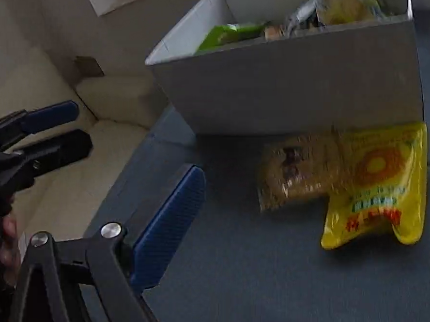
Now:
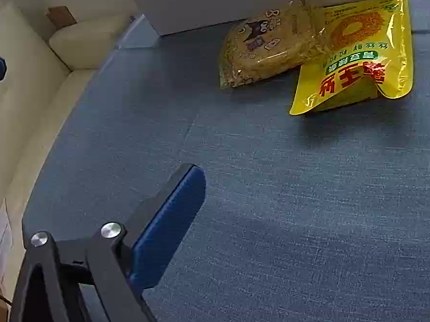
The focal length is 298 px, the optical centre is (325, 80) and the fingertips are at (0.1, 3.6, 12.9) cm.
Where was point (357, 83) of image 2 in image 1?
[378, 225]
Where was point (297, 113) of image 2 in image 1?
[327, 245]
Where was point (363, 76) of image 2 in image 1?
[383, 220]
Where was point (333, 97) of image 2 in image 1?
[357, 235]
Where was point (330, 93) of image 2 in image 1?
[354, 230]
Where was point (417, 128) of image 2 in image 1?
[426, 261]
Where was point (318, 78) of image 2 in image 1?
[345, 212]
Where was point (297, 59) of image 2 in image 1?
[327, 192]
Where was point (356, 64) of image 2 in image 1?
[378, 209]
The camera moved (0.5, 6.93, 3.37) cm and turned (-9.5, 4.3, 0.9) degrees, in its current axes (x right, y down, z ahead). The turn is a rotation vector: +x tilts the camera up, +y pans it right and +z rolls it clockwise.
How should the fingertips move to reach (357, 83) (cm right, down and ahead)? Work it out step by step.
Same point in image 1: (378, 225)
Lens distortion: too large to triangulate
Depth by eye ≈ 18.2 cm
Right of the camera = (x - centre x) * depth / focal length = (357 - 325) * 18.2 / 298 = 2.0 cm
Down from the camera = (y - centre y) * depth / focal length = (83 - 80) * 18.2 / 298 = 0.2 cm
From the fingertips = (right, down, depth) - fingertips = (2.0, 0.2, 18.2) - (0.1, 3.6, 12.9) = (1.9, -3.4, 5.3) cm
Would the fingertips close on that exact spot? no
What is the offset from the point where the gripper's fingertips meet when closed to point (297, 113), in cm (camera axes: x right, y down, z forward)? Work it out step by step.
Same point in image 1: (327, 245)
Lens distortion: too large to triangulate
Depth by eye ≈ 18.9 cm
Right of the camera = (x - centre x) * depth / focal length = (297 - 325) * 18.9 / 298 = -1.8 cm
Down from the camera = (y - centre y) * depth / focal length = (113 - 80) * 18.9 / 298 = 2.1 cm
From the fingertips = (right, down, depth) - fingertips = (-1.8, 2.1, 18.9) - (0.1, 3.6, 12.9) = (-1.9, -1.5, 6.0) cm
Would the fingertips close on that exact spot? no
